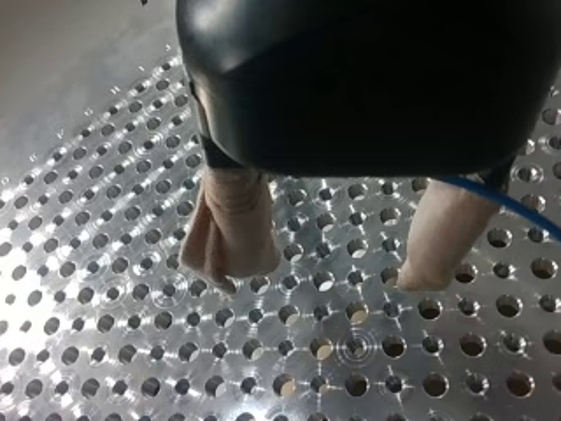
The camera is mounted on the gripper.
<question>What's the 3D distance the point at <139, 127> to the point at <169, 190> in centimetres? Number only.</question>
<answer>5.1</answer>
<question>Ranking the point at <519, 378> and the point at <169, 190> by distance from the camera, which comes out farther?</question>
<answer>point at <169, 190></answer>
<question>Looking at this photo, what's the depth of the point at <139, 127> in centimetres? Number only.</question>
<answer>30.0</answer>
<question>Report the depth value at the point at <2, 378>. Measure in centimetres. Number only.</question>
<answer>24.4</answer>
